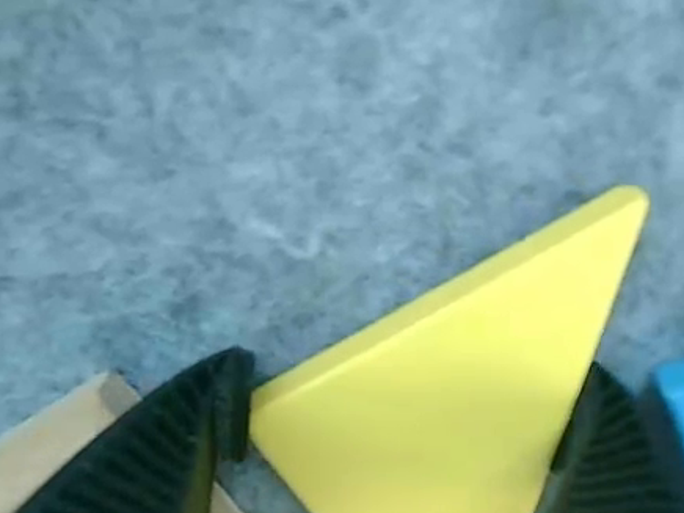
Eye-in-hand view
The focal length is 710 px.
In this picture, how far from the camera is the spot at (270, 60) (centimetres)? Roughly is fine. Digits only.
10
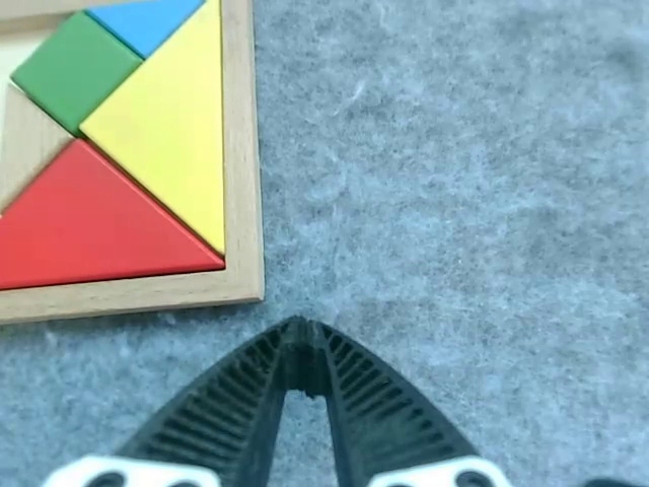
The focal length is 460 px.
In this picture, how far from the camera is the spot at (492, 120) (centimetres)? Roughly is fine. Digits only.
15
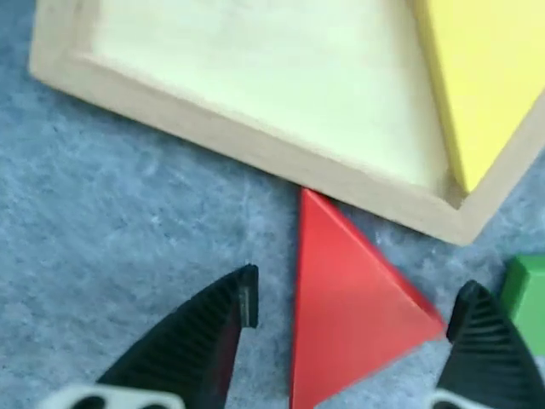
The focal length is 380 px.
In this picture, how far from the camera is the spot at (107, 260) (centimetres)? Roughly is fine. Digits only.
12
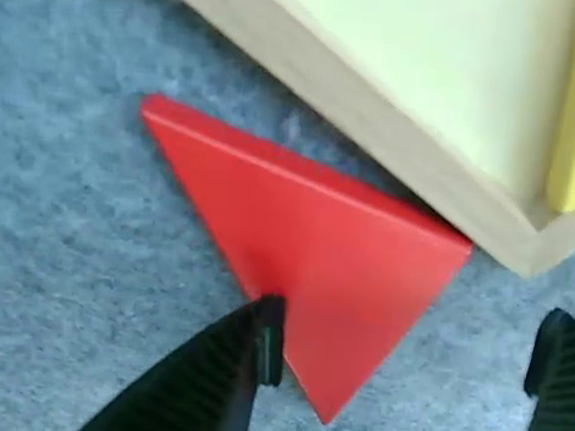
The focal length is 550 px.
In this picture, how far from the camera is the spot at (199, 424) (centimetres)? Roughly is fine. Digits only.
9
